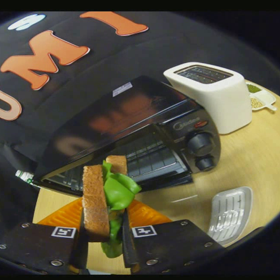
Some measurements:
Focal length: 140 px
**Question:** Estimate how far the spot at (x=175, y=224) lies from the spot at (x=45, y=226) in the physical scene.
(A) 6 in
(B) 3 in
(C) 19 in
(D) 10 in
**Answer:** B

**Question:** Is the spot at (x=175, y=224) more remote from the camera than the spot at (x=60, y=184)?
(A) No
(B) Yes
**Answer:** A

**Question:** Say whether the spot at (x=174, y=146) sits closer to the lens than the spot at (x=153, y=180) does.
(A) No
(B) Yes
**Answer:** B

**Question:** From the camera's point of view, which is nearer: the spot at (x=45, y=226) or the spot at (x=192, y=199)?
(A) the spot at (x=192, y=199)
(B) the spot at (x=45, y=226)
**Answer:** B

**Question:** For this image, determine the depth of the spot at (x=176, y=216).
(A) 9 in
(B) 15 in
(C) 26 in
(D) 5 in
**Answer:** A

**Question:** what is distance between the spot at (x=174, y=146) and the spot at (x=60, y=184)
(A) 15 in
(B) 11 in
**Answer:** B

